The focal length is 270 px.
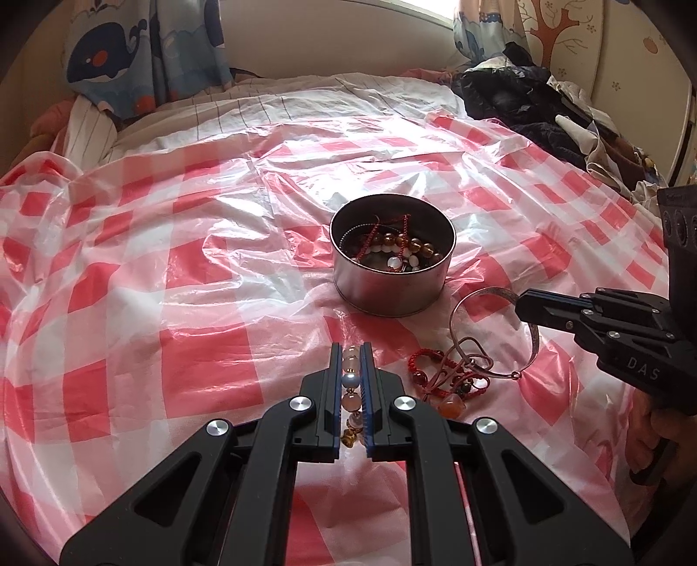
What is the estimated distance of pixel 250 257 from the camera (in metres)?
0.213

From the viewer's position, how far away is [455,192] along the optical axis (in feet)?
1.003

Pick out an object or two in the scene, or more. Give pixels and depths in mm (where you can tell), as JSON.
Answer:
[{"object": "red-and-white checked plastic sheet", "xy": [174, 304], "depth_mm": 156}, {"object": "round metal tin", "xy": [387, 291], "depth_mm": 180}, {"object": "bangle", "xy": [488, 291]}]

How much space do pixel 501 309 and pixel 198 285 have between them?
9.37 inches

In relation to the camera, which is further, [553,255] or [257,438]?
[553,255]

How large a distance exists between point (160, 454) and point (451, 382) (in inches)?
7.04

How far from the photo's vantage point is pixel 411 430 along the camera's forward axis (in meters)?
0.070

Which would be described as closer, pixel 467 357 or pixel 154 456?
pixel 154 456

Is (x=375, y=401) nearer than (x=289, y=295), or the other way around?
(x=375, y=401)

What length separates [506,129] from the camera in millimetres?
487

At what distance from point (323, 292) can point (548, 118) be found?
77.3 cm

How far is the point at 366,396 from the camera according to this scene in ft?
0.288

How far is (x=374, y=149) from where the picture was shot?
0.380 meters

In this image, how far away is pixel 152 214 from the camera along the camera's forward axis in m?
0.230

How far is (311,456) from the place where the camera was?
0.220ft

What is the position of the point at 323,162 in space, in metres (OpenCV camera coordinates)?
(-0.031, -0.165, 0.338)

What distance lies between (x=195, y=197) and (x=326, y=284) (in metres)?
0.184

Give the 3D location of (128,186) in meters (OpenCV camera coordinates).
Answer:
(-0.336, -0.150, 0.292)
